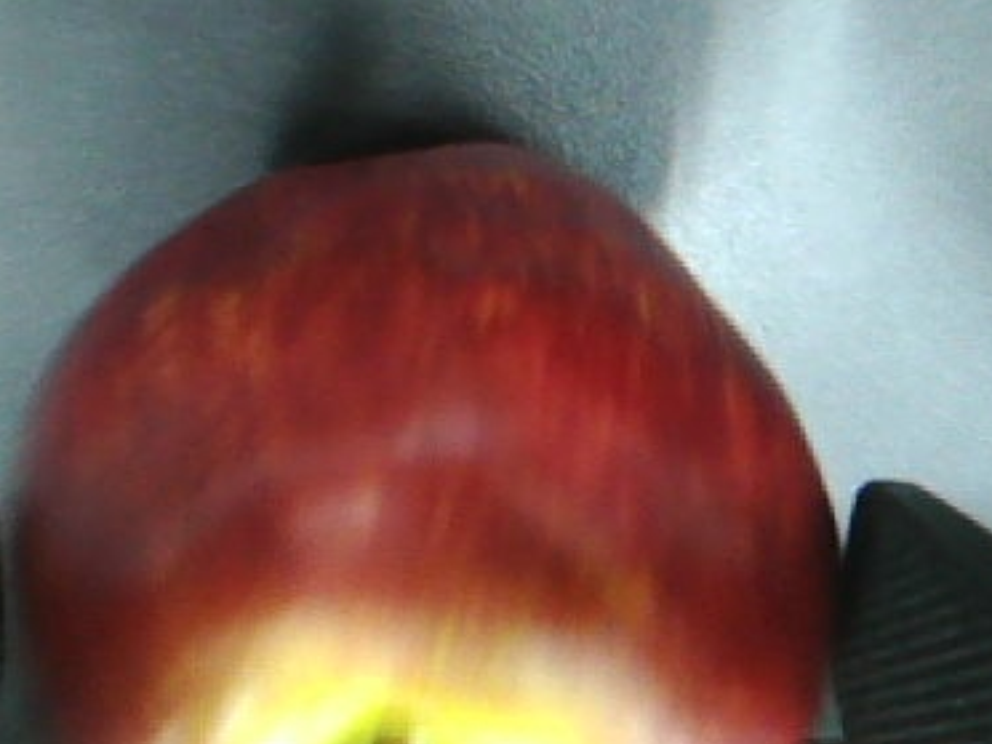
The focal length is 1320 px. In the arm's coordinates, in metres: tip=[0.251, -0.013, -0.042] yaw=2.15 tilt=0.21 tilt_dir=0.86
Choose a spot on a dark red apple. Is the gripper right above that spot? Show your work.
Dark red apple: pixel (425, 537)
Going straight down, the gripper lands at: (421, 587)
Error right in the image ≈ -0.001 m
Error up in the image ≈ 0.022 m
Image right, in the arm's axes = (cos(yaw), sin(yaw)) = (cos(2.15), sin(2.15)) = (-0.547, 0.837)
Image up, in the arm's axes = (-sin(yaw), cos(yaw)) = (-0.837, -0.547)
Move = error right · image right + error up · image up = -0.001 · (-0.547, 0.837) + 0.022 · (-0.837, -0.547) = (-0.018, -0.013) m
Goal = tip + move = (0.251, -0.013) + (-0.018, -0.013) = (0.233, -0.026) m
Length of the move = √((-0.018)² + (-0.013)²) = 0.022 m
Lined up (within 0.02 m)? 0.022 ≥ 0.02, so no
